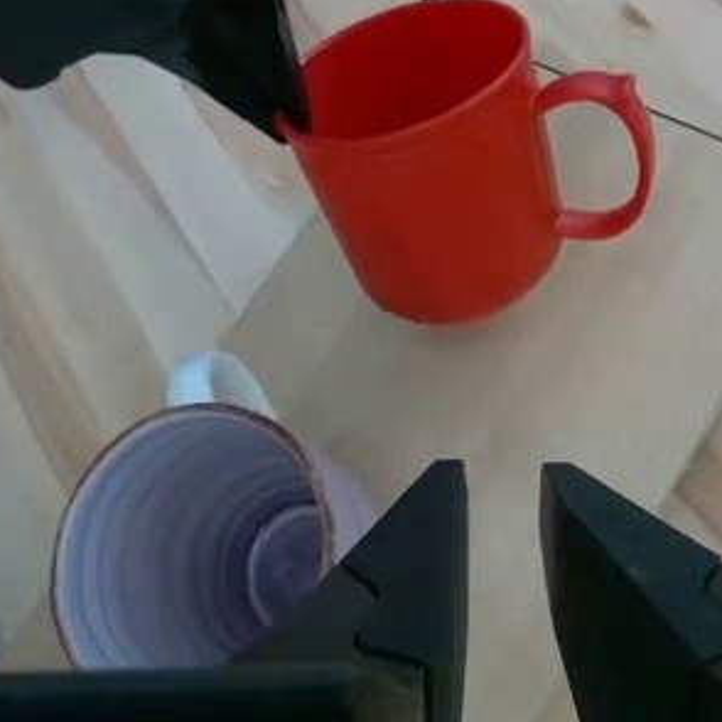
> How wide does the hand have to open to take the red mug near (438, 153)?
10.2 centimeters
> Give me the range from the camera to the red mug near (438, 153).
23.7 centimeters
